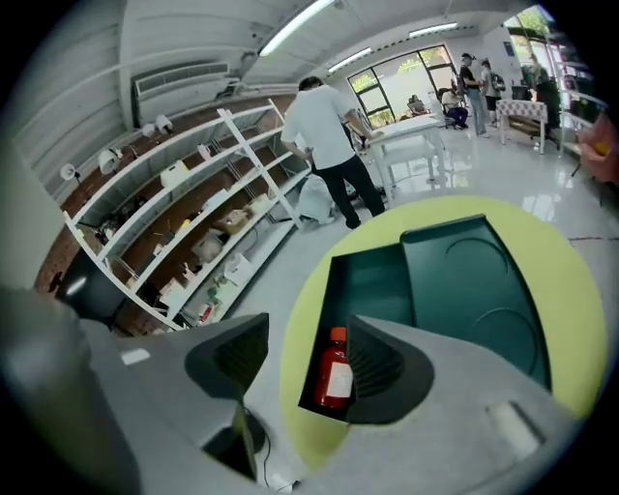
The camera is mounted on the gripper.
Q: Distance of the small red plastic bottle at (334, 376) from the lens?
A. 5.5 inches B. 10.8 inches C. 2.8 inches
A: A
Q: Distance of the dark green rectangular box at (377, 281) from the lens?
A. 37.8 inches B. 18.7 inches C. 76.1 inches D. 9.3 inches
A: D
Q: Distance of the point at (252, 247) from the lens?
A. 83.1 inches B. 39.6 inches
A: A
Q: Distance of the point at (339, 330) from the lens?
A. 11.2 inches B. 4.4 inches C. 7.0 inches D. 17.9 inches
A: C
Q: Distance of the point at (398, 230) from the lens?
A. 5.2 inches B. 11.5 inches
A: B
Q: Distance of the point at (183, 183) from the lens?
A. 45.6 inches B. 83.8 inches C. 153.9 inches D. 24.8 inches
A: A
